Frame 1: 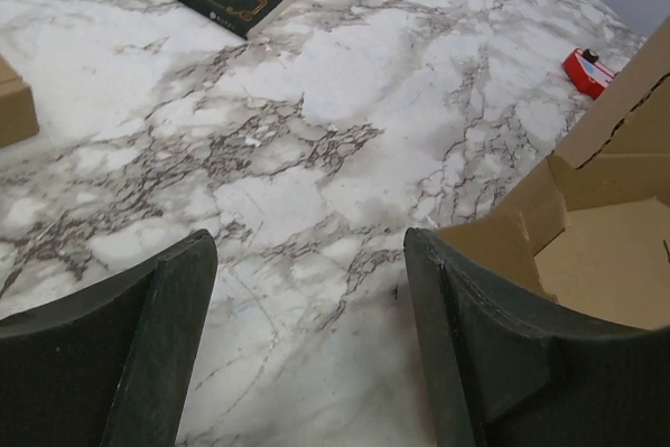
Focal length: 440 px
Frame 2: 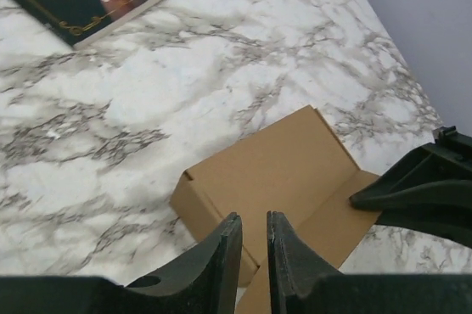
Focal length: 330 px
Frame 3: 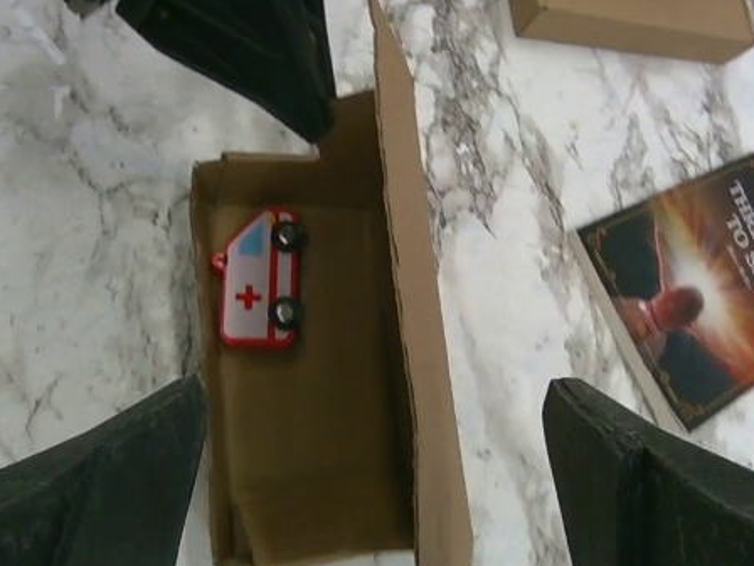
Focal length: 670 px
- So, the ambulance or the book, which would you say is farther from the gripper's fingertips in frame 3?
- The book
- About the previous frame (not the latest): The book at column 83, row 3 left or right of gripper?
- Left
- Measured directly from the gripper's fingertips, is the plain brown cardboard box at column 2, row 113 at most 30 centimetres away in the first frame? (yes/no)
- Yes
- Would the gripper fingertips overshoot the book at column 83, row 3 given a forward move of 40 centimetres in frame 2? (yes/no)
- Yes
